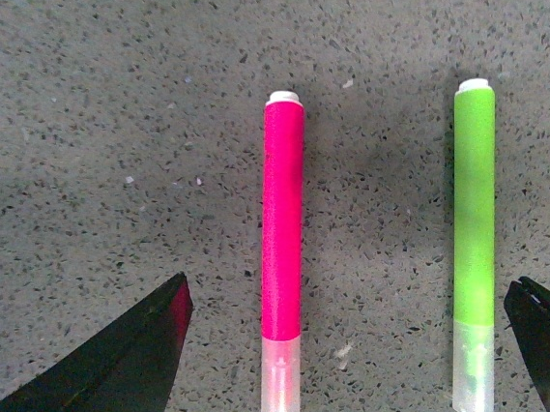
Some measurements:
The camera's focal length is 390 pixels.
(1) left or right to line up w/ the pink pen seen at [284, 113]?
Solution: The answer is left.
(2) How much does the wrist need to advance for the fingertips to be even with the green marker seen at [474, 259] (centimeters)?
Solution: Roughly 4.2 centimeters ahead of the tips.
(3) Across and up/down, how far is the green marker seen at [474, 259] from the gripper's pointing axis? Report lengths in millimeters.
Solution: The gripper should go 56 millimeters right and 24 millimeters down.
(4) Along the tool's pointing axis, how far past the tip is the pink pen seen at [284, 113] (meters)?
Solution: 0.073 meters along the approach axis.
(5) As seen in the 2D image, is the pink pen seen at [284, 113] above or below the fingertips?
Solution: The pink pen seen at [284, 113] appears above the fingertips in the 2D image.
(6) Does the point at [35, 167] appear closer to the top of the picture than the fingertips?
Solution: Yes.
